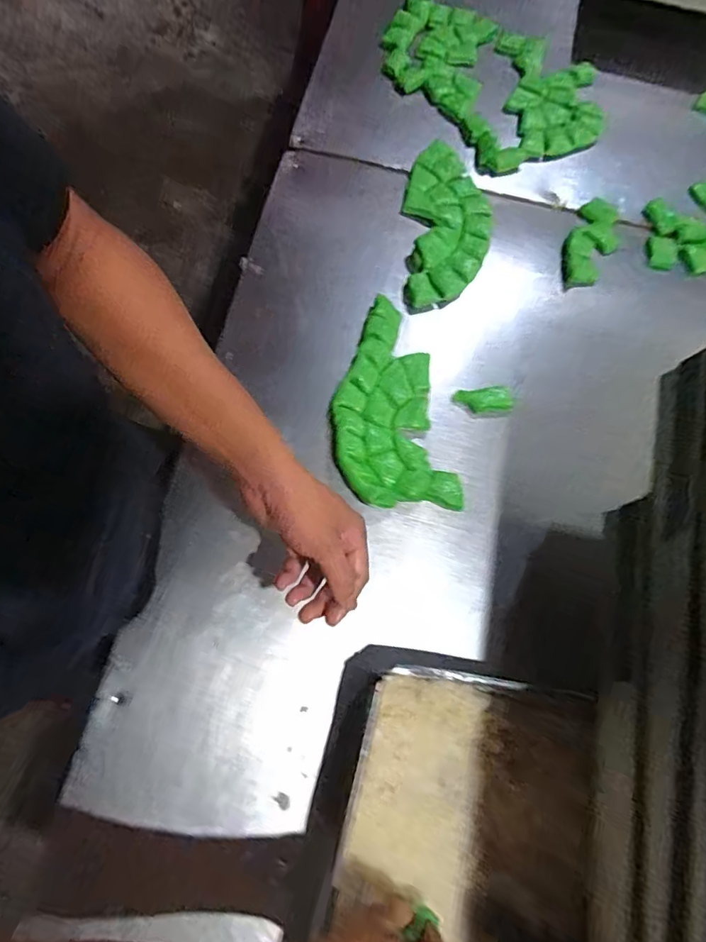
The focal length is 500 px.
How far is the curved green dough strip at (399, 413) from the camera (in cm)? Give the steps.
Opposite edges: (382, 295), (436, 505)
True size: about 26.2 cm
Size in pixels = sqrt((436 - 382)^2 + (505 - 295)^2) = 217 px
Distance = focal length * true size / size in pixels = 500 * 26.2 / 217 = 60.4 cm
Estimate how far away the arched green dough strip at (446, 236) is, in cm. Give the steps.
Opposite edges: (438, 140), (442, 307)
True size: about 23.2 cm
Size in pixels = sqrt((442 - 438)^2 + (307 - 140)^2) = 167 px
Distance = focal length * true size / size in pixels = 500 * 23.2 / 167 = 69.5 cm
